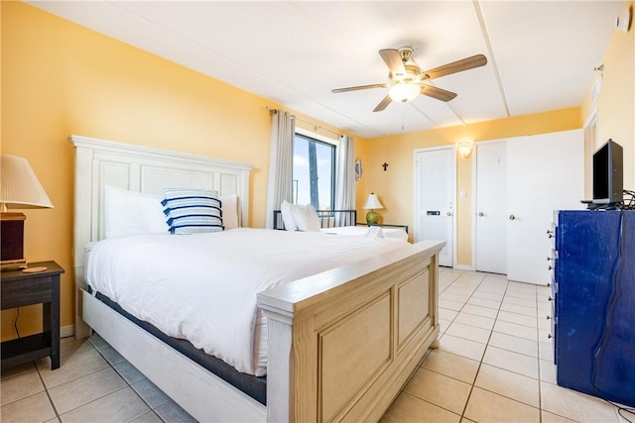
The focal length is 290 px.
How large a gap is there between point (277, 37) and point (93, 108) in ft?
5.35

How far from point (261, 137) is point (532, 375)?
11.4 ft

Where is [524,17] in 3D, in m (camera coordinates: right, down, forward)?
(1.56, -1.47, 2.15)

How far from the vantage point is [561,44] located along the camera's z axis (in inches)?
97.6

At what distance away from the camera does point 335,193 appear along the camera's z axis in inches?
201

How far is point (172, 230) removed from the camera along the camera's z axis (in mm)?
2195

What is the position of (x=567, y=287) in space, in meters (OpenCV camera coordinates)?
(1.44, 0.44, 1.65)

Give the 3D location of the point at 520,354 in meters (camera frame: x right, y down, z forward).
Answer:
(1.44, 1.01, 2.02)

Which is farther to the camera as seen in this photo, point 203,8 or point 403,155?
point 403,155

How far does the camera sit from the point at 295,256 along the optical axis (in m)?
1.37

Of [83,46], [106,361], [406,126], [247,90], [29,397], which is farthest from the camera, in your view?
[406,126]

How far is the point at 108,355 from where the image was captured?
1.96 meters

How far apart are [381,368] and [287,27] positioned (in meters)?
2.47

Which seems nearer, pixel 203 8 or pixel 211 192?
pixel 203 8

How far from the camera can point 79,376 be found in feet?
5.61

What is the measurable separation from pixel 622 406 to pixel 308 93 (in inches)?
145

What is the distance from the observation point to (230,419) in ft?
3.37

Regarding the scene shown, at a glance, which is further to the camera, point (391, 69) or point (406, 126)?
point (406, 126)

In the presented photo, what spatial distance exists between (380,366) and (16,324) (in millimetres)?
2511

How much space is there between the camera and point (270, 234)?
2.26 meters

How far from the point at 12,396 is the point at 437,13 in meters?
3.56

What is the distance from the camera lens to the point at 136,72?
8.52 feet

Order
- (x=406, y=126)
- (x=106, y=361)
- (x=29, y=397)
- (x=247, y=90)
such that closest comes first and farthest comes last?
(x=29, y=397) < (x=106, y=361) < (x=247, y=90) < (x=406, y=126)
